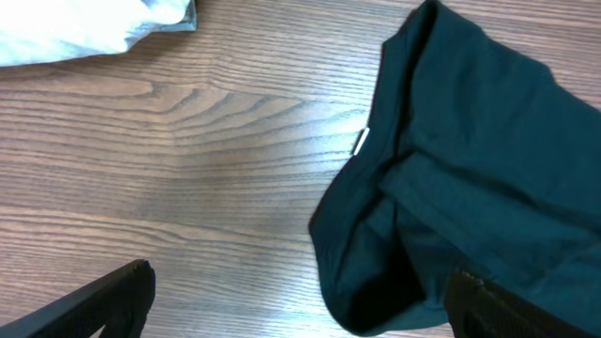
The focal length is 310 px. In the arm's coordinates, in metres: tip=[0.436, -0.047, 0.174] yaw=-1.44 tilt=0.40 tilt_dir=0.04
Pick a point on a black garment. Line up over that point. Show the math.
Black garment: at (464, 192)
Going straight down, the gripper lands at: (292, 196)
Offset right in the picture ≈ 0.156 m
Offset up in the picture ≈ 0.005 m
Picture right, in the arm's axes = (cos(yaw), sin(yaw)) = (cos(-1.44), sin(-1.44)) = (0.130, -0.991)
Picture up, in the arm's axes = (-sin(yaw), cos(yaw)) = (0.991, 0.130)
Move = offset right × picture right + offset up × picture up = 0.156 × (0.130, -0.991) + 0.005 × (0.991, 0.130) = (0.025, -0.154) m
New position = tip + move = (0.436, -0.047) + (0.025, -0.154) = (0.461, -0.201) m
Length of the move = √(0.025² + (-0.154)²) = 0.156 m
Lined up before the move (within 0.02 m)? 0.156 ≥ 0.02, so no
